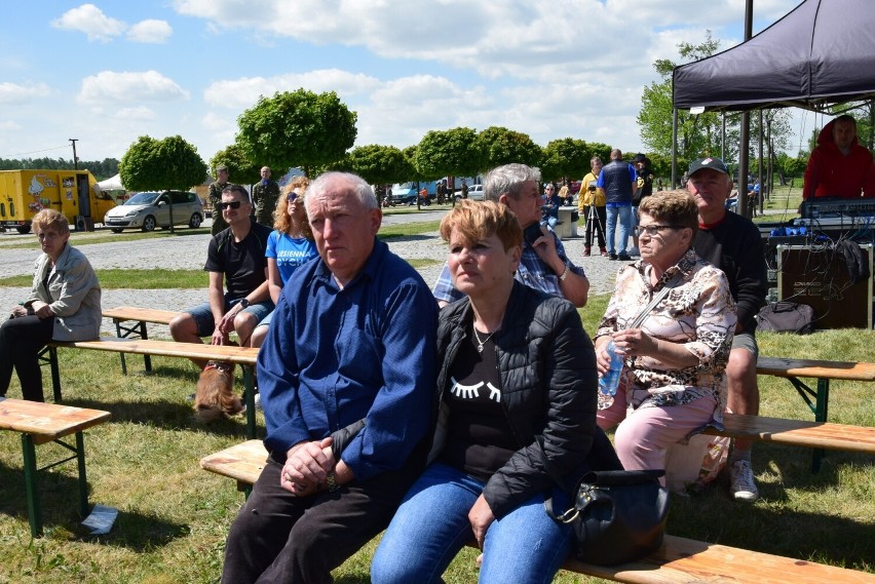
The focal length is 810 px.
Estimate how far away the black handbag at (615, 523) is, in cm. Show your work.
Edges: (546, 510), (668, 510)
Real span ≈ 37.0 cm
Apparent span = 668 − 546 = 122 px
Depth = focal length × real span ÷ apparent span = 810 × 37.0 ÷ 122 = 245.7 cm
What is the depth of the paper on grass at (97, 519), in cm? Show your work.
Edges: (111, 506), (90, 534)
Real span ≈ 17.2 cm
Apparent span = √((111 − 90)² + (534 − 506)²) = 35 px
Depth = focal length × real span ÷ apparent span = 810 × 17.2 ÷ 35 = 398.1 cm
